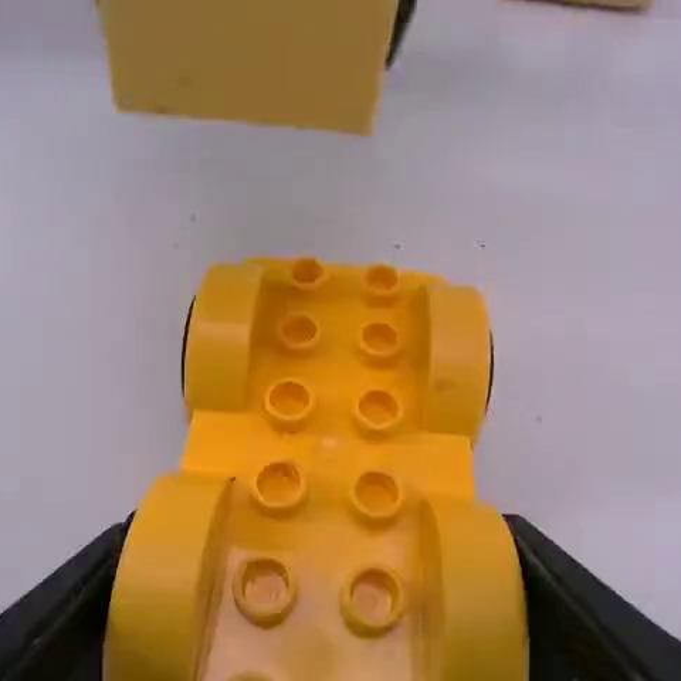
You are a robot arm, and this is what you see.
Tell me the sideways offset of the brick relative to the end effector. left 1cm
